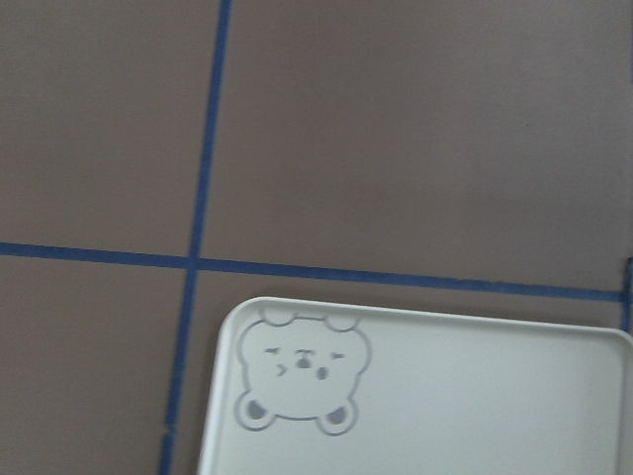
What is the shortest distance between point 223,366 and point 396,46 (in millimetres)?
324

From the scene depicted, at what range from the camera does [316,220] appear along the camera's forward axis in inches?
15.88

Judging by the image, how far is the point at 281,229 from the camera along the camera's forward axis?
39.9 centimetres

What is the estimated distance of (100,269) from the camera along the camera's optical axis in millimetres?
380

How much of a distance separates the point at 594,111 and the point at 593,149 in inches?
1.50

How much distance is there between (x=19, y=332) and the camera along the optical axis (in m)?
0.369

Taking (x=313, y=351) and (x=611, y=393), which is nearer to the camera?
(x=313, y=351)

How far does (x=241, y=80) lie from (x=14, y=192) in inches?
8.30

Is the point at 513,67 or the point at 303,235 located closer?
the point at 303,235

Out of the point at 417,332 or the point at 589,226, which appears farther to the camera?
the point at 589,226

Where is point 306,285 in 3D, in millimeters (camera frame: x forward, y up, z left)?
(398, -39, 9)

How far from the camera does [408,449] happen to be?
394 mm

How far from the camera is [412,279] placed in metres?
0.409

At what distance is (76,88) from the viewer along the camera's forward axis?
0.389 m

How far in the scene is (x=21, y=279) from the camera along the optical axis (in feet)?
1.223

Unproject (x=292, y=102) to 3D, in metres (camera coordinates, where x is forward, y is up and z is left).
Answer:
(0.409, 0.123, 0.022)

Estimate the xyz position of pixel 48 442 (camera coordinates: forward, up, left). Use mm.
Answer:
(365, -162, 214)

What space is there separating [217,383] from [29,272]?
0.178m

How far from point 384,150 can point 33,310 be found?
0.324m

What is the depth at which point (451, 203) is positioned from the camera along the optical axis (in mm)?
418

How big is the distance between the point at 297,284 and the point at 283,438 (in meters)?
0.128
